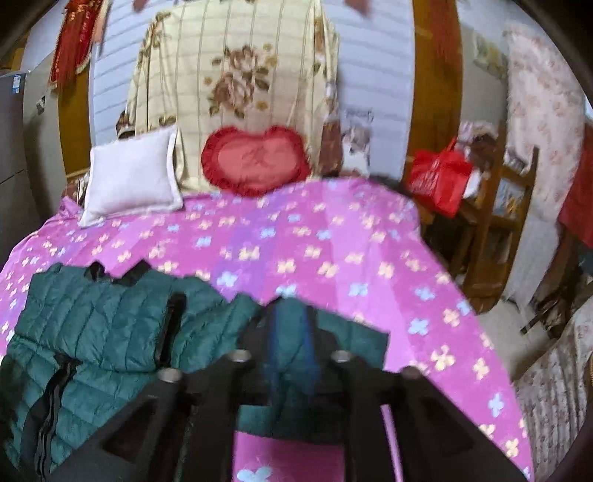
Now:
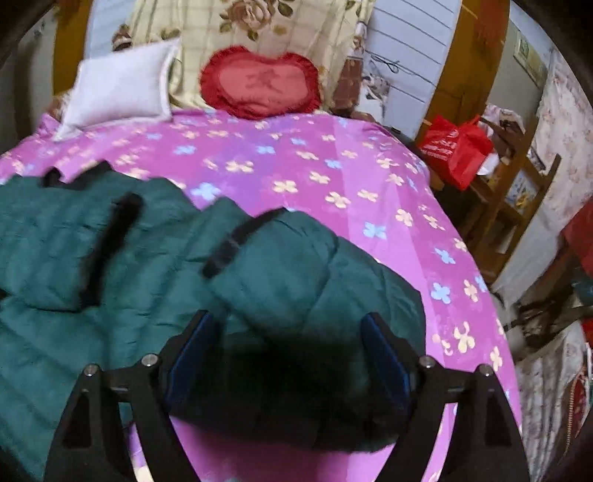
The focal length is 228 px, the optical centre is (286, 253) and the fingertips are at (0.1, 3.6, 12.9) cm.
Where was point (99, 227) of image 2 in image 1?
[161, 318]
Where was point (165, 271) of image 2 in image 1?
[213, 344]
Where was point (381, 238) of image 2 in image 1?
[363, 295]
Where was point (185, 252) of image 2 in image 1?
[223, 331]
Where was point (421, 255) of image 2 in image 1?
[400, 299]
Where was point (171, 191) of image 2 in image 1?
[203, 287]
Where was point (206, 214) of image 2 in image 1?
[232, 306]
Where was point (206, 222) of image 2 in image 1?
[233, 311]
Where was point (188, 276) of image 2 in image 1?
[227, 345]
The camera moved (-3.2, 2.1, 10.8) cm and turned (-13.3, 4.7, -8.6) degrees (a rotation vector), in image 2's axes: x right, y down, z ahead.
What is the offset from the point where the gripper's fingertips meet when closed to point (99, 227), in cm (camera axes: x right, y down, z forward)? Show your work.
Match in image 1: (161, 318)
Lens distortion: too large to triangulate
Depth by eye ≈ 14.4 cm
Right of the camera ≈ -15.9 cm
Down from the camera ≈ -2.2 cm
Offset = (right, down, depth) - fingertips = (-15.9, -2.2, 14.4) - (0.1, 3.6, 12.9) = (-16.0, -5.8, 1.5) cm
Between the fingers? no
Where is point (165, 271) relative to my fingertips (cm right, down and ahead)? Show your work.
Match in image 1: (213, 344)
Lens distortion: significant, but it mostly cancels in the depth
With the camera's turn undone = (213, 344) rotated by (13.3, -4.7, 8.6) degrees = (188, 276)
Shift in x = 188 - 165 = 23 px
Pixels from centre = 188 - 286 = -98 px
Depth = (focal length · move right - pixels from centre · move ahead) / shift = (228 · (-3.2) - (-98) · 10.8) / 23 = (-729.6 - (-1058.4)) / 23 = 328.8 / 23 = 14.3 cm
Right of the camera ≈ -8.4 cm
Down from the camera ≈ 1.3 cm
Offset = (right, down, depth) - fingertips = (-8.4, 1.3, 14.3) - (0.1, 3.6, 12.9) = (-8.5, -2.3, 1.4) cm
Between the fingers? no
